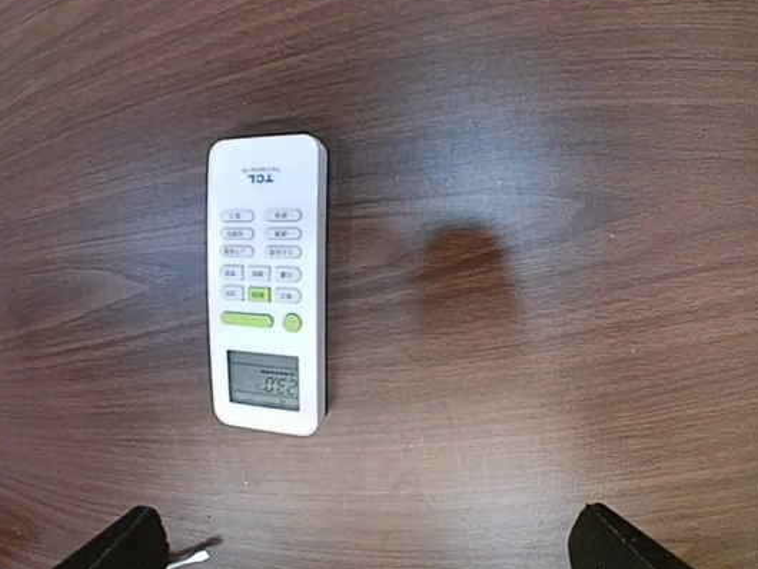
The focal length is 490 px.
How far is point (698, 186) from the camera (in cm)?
18.2
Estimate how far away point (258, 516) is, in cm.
25.0
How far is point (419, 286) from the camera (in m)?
0.217
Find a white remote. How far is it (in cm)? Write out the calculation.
Pixel: (266, 180)
Opposite edges: (267, 137), (267, 429)
Apparent span = 429 - 137 = 292 px
Actual span ≈ 13.6 cm
Depth = focal length · actual span / apparent span = 490 · 13.6 / 292 = 22.8 cm
